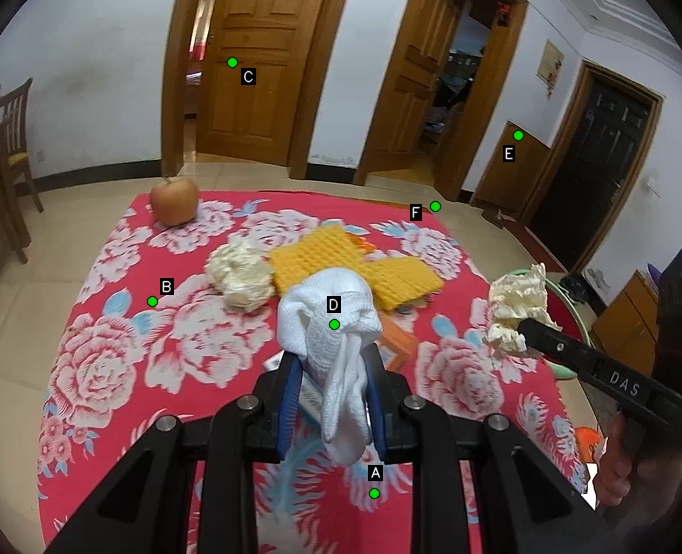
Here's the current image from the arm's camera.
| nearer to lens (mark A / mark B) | mark A |
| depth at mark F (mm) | 2018 |
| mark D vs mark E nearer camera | mark D |
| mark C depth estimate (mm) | 1376 |
